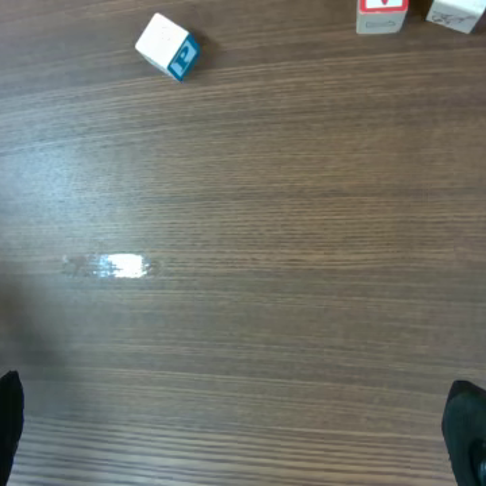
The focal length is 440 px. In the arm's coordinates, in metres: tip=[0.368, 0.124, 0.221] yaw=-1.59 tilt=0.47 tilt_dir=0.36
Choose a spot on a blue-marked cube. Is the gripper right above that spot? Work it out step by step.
Blue-marked cube: pixel (166, 45)
Spot straight below the gripper: (294, 292)
Error right in the image: about -0.088 m
Error up in the image: about 0.177 m
Image right, in the arm's axes = (cos(yaw), sin(yaw)) = (cos(-1.59), sin(-1.59)) = (-0.019, -1.000)
Image up, in the arm's axes = (-sin(yaw), cos(yaw)) = (1.000, -0.019)
Move = error right * image right + error up * image up = -0.088 * (-0.019, -1.000) + 0.177 * (1.000, -0.019) = (0.179, 0.085) m
Target = tip + move = (0.368, 0.124) + (0.179, 0.085) = (0.547, 0.209) m
Length of the move = sqrt(0.179^2 + 0.085^2) = 0.198 m
Lined up (within 0.02 m)? 0.198 >= 0.02, so no
